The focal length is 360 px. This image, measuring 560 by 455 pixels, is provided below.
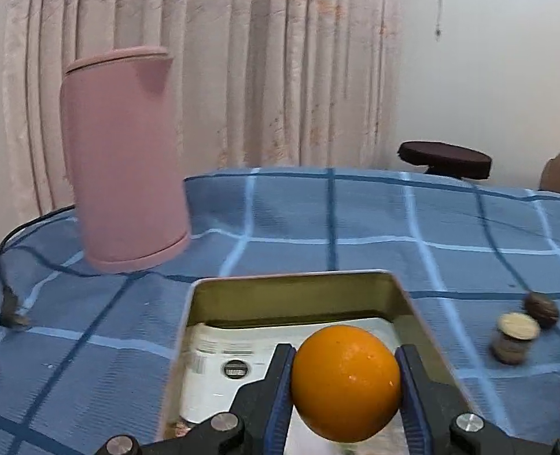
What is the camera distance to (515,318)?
0.723 ft

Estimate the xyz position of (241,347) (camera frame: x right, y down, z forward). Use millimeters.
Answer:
(-30, 85, 246)

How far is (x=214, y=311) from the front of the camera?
263mm

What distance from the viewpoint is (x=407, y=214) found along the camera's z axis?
0.43 meters

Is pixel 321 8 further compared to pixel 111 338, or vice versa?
pixel 321 8

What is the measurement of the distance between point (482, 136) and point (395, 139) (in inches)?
26.37

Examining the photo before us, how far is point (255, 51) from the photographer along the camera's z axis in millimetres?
1362

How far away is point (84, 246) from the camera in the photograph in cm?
36.3

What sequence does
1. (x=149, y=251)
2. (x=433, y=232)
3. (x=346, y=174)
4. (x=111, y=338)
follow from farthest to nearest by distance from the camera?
(x=346, y=174) → (x=433, y=232) → (x=149, y=251) → (x=111, y=338)

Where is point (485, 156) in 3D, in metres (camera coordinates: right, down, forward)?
(1.267, -0.477, 1.941)

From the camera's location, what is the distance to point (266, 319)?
10.62 inches

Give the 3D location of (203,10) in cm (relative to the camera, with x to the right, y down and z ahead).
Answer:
(-30.0, -76.8, 107.4)

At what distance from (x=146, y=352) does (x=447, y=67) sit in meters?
2.68

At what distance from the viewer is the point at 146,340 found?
252 millimetres

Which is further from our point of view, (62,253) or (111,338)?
(62,253)

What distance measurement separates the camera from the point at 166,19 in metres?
0.96

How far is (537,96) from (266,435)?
106.62 inches

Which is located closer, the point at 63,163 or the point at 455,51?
the point at 63,163

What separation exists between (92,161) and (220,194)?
18.7cm

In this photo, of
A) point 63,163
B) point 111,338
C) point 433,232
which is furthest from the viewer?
point 63,163

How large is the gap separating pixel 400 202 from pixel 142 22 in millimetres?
935

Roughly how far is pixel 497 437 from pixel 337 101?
2052mm

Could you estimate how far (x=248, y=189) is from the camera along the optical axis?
462mm
